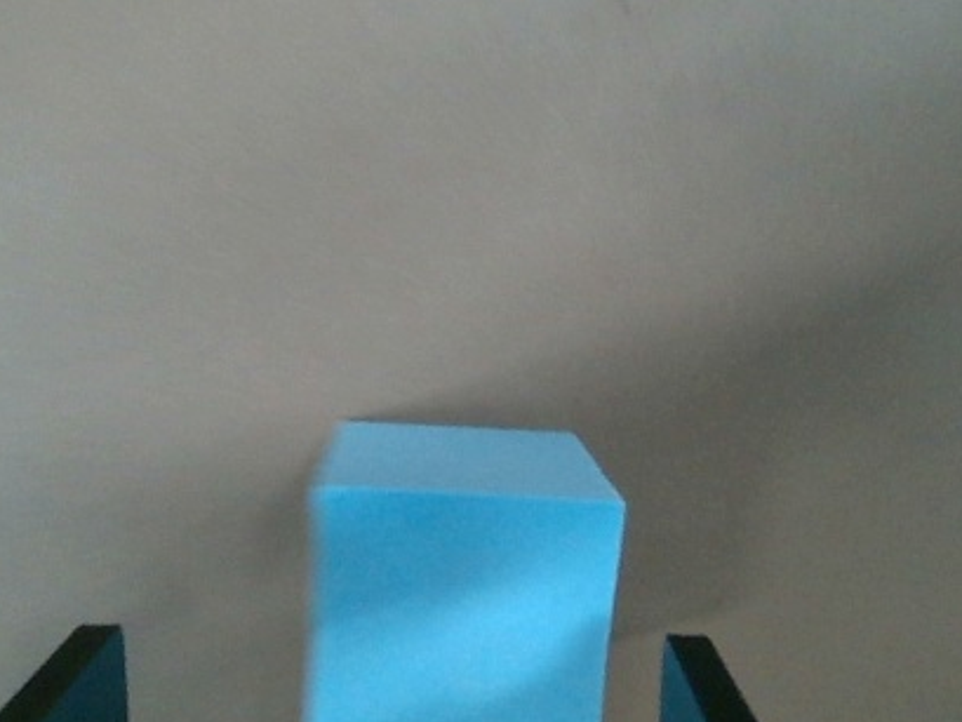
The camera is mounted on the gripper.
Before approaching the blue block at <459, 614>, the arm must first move 0.012 m to the right and 0.012 m up.
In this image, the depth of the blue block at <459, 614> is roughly 0.166 m.
